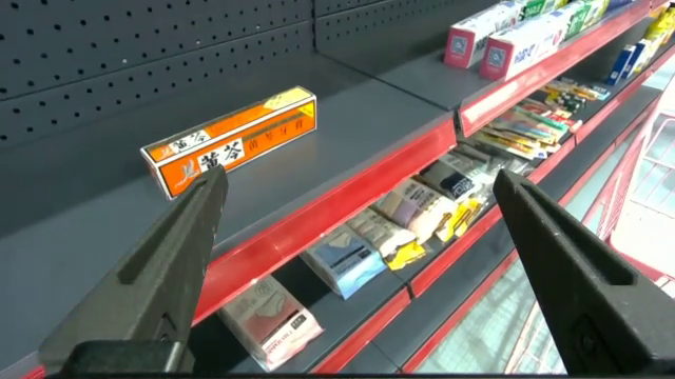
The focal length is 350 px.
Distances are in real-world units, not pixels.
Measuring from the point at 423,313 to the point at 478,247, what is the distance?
356 mm

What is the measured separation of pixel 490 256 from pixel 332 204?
43.33 inches

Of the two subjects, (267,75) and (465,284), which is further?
(465,284)

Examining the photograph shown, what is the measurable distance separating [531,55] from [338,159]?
0.372 metres

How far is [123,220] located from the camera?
0.325 m

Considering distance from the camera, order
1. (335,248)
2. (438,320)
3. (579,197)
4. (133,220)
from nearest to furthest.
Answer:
(133,220) < (335,248) < (438,320) < (579,197)

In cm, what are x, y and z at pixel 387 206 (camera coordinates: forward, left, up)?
(85.9, -12.8, -3.0)

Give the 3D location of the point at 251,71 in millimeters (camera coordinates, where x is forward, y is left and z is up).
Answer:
(572, 138, 204)

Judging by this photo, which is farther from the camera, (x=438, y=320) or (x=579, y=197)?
(x=579, y=197)

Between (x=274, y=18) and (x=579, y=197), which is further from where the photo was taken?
(x=579, y=197)

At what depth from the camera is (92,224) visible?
12.86 inches

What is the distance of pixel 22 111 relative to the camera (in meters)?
0.416

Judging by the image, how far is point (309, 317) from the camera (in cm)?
64.8

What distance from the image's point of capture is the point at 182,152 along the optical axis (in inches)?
12.73

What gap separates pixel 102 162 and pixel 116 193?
67mm

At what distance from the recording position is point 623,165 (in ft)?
2.638

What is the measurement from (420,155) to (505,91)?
20.6cm

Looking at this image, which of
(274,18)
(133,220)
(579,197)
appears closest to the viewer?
(133,220)

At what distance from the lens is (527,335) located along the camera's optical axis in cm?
116.6

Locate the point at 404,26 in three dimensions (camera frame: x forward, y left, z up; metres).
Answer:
(0.726, -0.144, 0.352)

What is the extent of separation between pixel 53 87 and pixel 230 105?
8.19 inches

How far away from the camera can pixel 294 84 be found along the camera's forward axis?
0.531m

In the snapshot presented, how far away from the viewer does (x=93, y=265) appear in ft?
0.962
